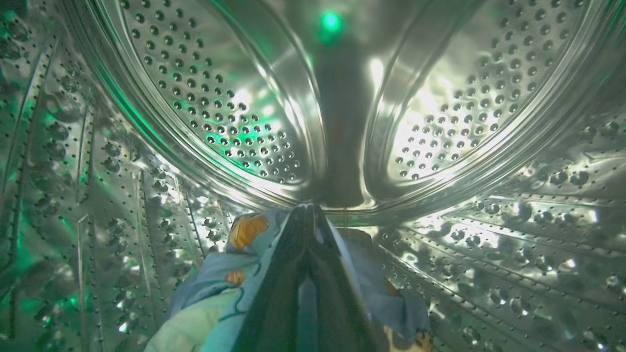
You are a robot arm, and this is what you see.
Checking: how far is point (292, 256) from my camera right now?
2.8 inches
